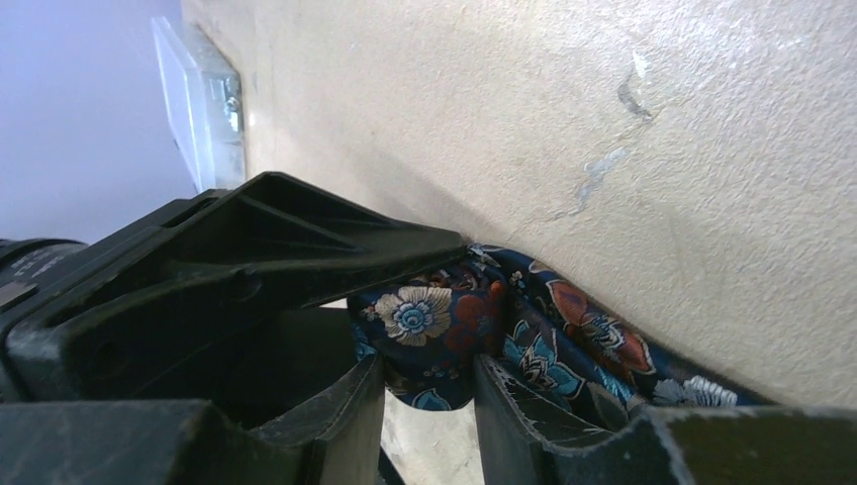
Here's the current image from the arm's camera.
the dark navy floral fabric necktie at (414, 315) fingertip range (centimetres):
1.8
